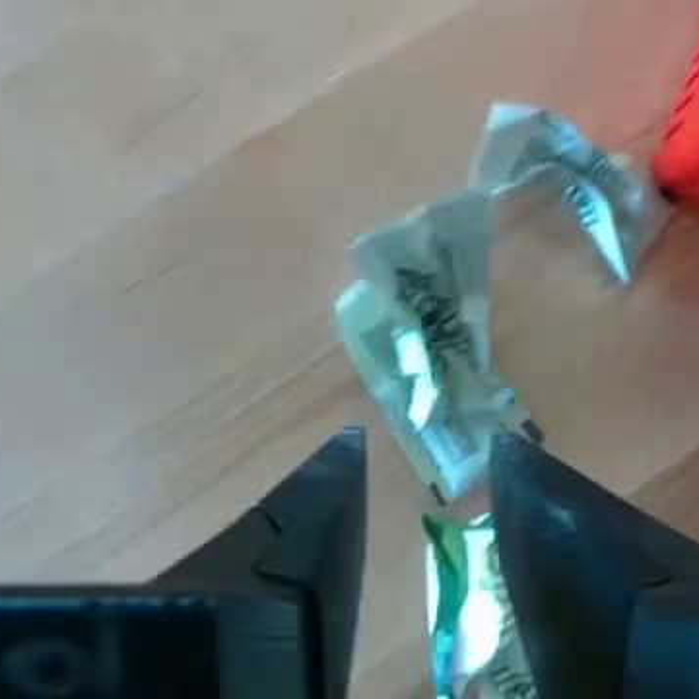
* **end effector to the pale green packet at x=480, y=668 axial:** 2.5 centimeters
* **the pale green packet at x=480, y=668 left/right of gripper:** right
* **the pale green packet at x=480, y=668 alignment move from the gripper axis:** 1.6 centimeters right and 7.3 centimeters down
